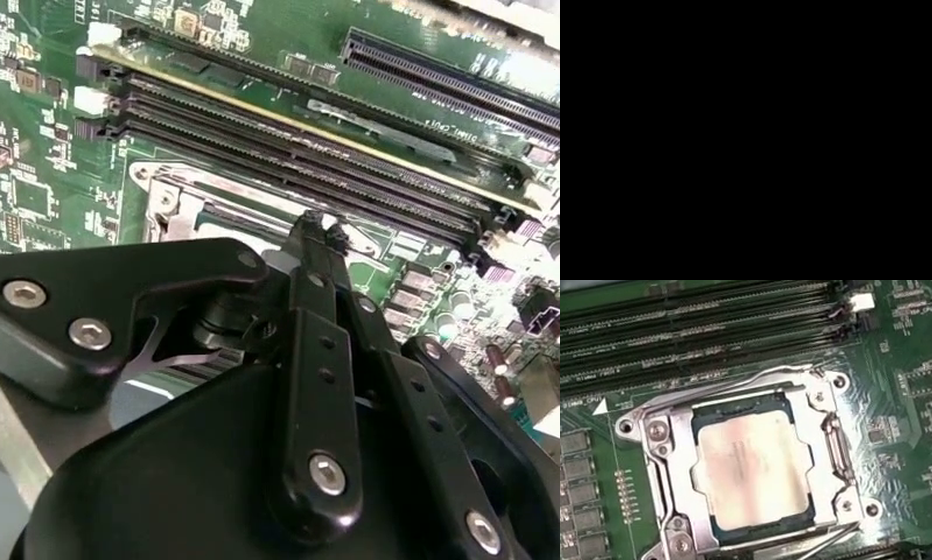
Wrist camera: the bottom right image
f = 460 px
What's the camera's distance to the spot at (850,299)?
1. 7.6 inches 2. 3.7 inches 3. 15.8 inches
-> 1.
I'm wondering how far the cpu cover seen at (745,460) is from the spot at (743,322).
1. 3.9 inches 2. 2.4 inches 3. 6.3 inches 4. 1.5 inches
-> 2.
camera to the spot at (746,352) distance pls
1. 7.8 inches 2. 32.8 inches 3. 67.4 inches 4. 16.0 inches
-> 1.
how far is the spot at (771,302) from the spot at (806,324) in real life
1. 0.7 inches 2. 1.2 inches
-> 1.
What's the spatial distance between the spot at (746,352) and the spot at (890,345)?
1. 4.0 inches 2. 1.7 inches 3. 2.6 inches
-> 3.
